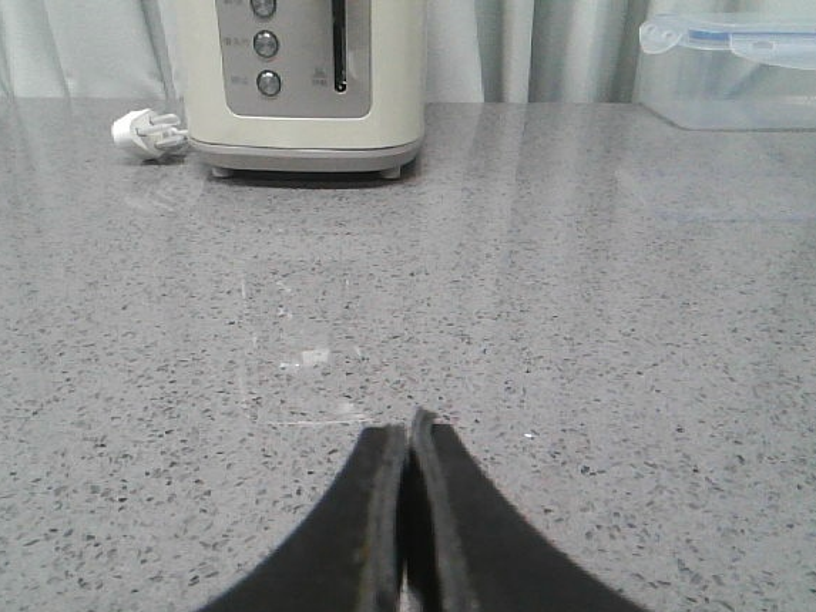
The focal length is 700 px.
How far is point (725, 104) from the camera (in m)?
0.561
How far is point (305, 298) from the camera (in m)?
0.305
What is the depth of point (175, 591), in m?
0.170
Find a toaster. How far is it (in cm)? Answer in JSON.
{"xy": [301, 84], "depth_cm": 39.4}
